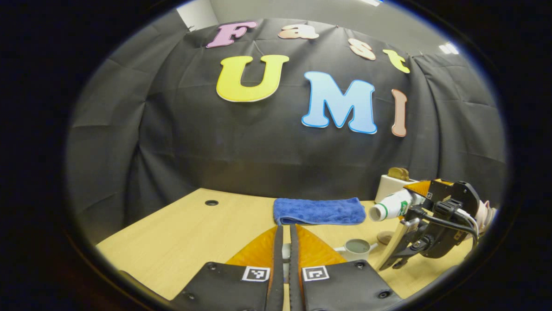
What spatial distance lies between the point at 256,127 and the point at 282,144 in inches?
5.81

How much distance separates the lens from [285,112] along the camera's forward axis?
2.174 feet

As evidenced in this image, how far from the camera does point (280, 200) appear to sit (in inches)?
24.30

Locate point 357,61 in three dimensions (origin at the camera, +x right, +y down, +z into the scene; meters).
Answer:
(0.466, -0.652, 0.612)

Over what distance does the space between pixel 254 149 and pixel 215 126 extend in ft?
0.748

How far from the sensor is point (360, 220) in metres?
0.453

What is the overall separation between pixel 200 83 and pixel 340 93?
27.79 inches

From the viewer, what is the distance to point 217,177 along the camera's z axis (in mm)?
717

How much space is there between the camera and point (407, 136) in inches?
24.99

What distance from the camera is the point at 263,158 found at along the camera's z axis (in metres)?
0.691

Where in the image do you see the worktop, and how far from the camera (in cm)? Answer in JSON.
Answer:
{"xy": [181, 242], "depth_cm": 26.5}

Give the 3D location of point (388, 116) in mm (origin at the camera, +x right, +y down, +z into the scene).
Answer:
(618, -261, 632)

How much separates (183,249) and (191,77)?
83.8 centimetres

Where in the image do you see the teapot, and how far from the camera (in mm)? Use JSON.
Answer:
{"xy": [356, 249], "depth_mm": 234}

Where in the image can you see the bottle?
[391,209]

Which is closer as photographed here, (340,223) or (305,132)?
(340,223)

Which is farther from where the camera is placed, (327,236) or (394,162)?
(394,162)

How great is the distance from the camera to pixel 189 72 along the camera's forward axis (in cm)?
58.7

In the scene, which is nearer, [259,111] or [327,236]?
[327,236]

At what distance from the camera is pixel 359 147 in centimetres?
65.9
